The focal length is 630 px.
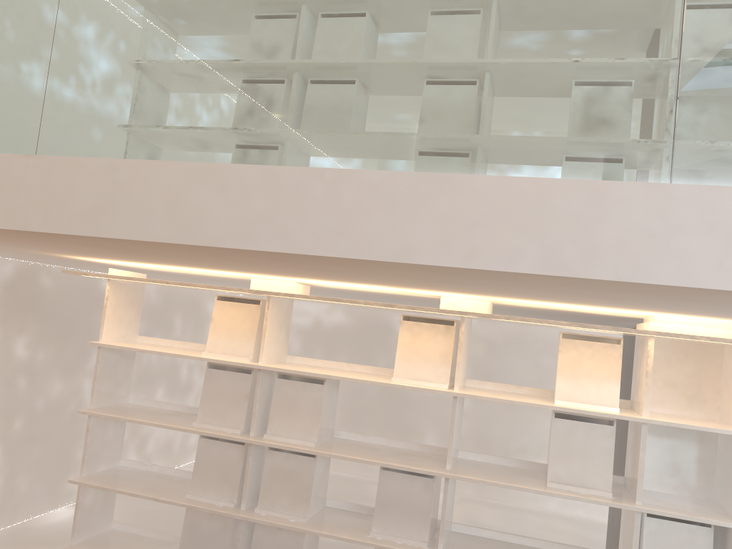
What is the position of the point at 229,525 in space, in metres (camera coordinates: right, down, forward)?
(-0.63, 1.16, 2.92)

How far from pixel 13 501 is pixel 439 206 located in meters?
4.27

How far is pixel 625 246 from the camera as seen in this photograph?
1.39 meters

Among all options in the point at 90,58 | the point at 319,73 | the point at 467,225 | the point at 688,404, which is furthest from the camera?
the point at 688,404

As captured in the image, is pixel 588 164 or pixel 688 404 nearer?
pixel 588 164

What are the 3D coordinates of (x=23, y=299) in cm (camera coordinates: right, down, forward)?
(-233, 17, 432)

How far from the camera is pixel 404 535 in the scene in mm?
2687

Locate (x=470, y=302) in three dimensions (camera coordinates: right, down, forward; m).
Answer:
(0.45, 0.12, 2.70)

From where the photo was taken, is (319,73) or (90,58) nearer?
(319,73)

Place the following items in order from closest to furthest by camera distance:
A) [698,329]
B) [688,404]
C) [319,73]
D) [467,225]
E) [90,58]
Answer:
[467,225], [319,73], [90,58], [698,329], [688,404]

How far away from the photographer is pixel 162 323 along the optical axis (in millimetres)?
5935

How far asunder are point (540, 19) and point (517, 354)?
5.33 m

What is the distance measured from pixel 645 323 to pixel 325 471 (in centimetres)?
157

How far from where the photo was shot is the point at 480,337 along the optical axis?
6.71 meters

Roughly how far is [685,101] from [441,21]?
0.63m

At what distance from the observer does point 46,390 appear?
4.60 m

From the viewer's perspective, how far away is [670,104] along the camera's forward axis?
4.91ft

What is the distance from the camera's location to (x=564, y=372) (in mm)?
2598

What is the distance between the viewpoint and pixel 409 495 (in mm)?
2719

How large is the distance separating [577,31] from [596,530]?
546 cm

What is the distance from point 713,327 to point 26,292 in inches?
162

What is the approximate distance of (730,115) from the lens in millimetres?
1459

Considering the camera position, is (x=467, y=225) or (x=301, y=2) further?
(x=301, y=2)
